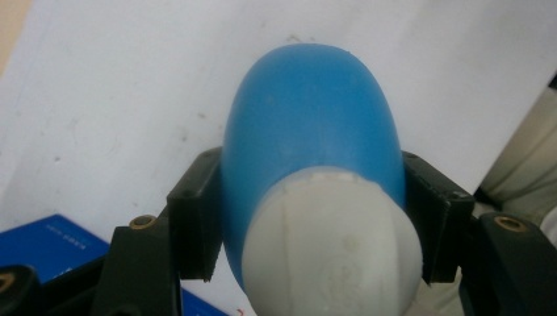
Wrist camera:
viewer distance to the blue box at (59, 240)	292 mm
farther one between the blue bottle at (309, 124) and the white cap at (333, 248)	the blue bottle
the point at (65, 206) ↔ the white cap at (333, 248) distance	373 mm
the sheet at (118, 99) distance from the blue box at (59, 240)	158 mm
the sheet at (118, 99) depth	305 mm
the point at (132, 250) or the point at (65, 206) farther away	the point at (65, 206)
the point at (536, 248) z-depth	62 mm
